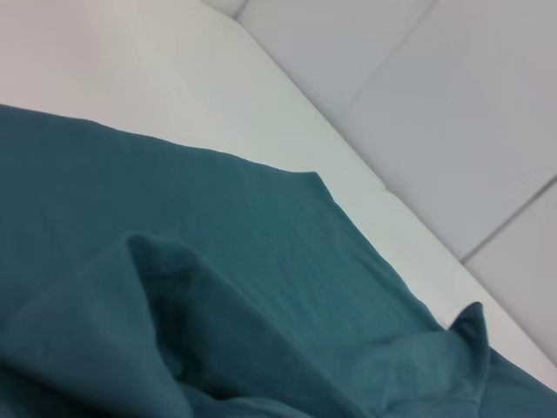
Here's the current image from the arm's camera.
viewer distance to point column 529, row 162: 88.0 cm
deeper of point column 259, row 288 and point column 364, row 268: point column 364, row 268
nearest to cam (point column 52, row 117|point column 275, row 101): point column 52, row 117
